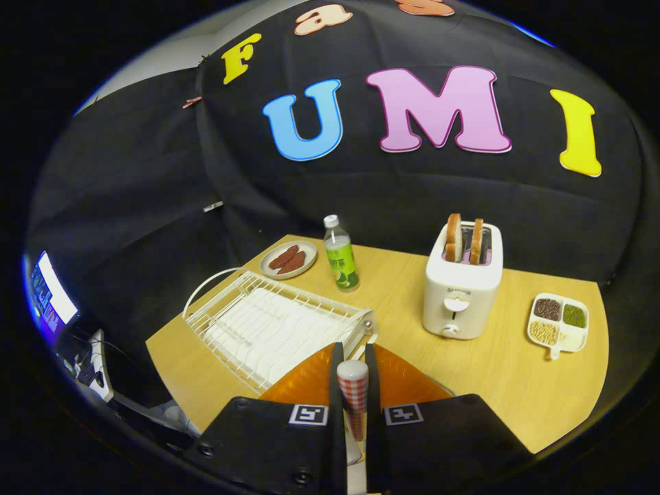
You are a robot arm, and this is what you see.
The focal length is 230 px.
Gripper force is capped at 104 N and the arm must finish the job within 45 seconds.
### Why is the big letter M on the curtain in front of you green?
The big letter M isn't green; it is pinkish purple.

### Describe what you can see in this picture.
A gripper holds an object with a red and white checked part over a light wood-coloured table with a white wire rack, a plate of brown food, a bottle with a green label, a toaster with bread in it and a small divided dish, in front of a black curtain with colourful letters.

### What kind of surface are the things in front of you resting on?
They are resting on a light wood-coloured tabletop.

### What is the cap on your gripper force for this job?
My gripper force is capped at 104 N.

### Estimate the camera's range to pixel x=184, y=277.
about 92.3 centimetres

